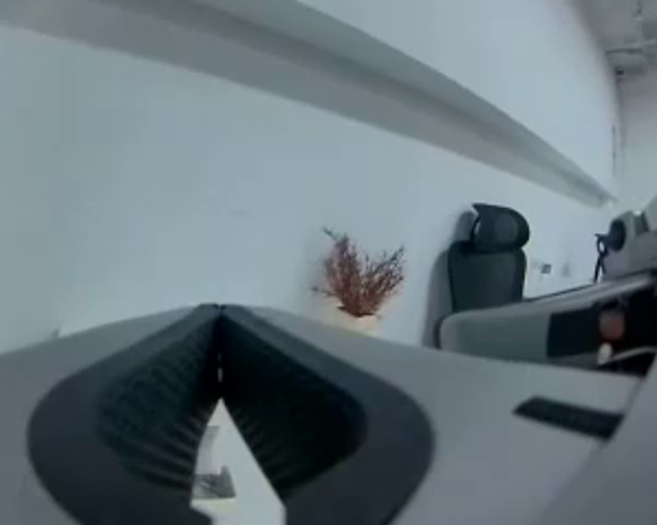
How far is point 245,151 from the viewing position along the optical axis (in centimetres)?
67.5

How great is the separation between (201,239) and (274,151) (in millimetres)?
259

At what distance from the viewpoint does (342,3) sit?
0.565m

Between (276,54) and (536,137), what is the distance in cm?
128.3

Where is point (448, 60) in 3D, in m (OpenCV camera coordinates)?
(0.372, -0.531, 0.838)

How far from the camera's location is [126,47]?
17.73 inches

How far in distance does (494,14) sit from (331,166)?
3.021 feet

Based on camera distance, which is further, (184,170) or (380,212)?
(380,212)

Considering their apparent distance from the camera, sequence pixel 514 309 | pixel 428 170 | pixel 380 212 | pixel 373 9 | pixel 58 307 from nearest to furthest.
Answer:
1. pixel 514 309
2. pixel 58 307
3. pixel 373 9
4. pixel 380 212
5. pixel 428 170

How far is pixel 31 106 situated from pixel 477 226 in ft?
4.460

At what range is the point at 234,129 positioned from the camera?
0.645m

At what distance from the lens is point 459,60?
2.870 ft

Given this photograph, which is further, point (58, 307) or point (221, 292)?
point (221, 292)

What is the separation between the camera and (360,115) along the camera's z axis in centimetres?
86.2

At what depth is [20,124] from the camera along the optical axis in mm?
379

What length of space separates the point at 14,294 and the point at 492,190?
65.08 inches

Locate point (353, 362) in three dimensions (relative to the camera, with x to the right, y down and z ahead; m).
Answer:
(0.006, 0.022, 0.078)

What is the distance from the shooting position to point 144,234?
588mm

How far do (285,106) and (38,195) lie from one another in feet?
1.849

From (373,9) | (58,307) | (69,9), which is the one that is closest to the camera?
(69,9)

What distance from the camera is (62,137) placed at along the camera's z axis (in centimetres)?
43.5

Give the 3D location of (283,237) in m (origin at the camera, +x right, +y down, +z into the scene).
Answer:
(-0.104, -0.057, 0.795)

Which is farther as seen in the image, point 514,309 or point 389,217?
point 389,217
